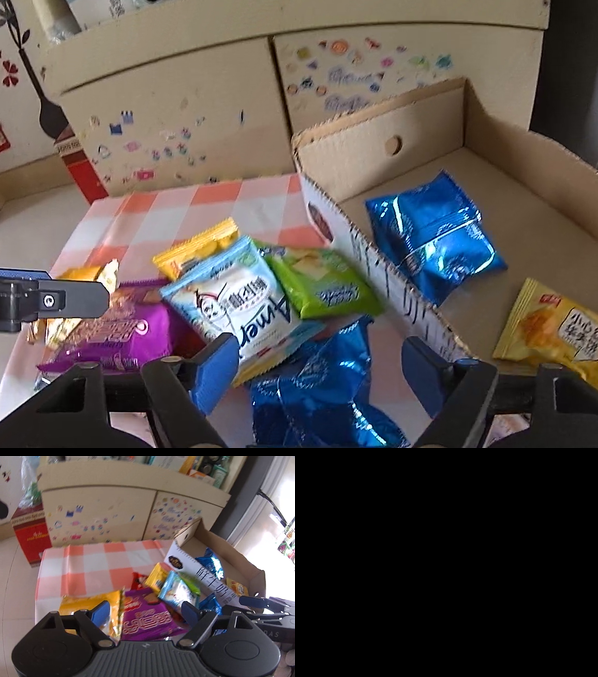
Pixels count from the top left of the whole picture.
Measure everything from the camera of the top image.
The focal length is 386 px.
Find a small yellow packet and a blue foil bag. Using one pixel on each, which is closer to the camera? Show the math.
Small yellow packet: at (559, 329), depth ≈ 20.6 cm
Blue foil bag: at (435, 236), depth ≈ 23.6 cm
Depths: 20.6 < 23.6
Closer to the camera: small yellow packet
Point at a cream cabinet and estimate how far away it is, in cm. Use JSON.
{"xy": [207, 107], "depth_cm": 36.5}
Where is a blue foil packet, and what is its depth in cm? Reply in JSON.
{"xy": [326, 396], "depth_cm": 17.9}
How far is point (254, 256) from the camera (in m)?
0.254
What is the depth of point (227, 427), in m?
0.226
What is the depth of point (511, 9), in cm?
26.9
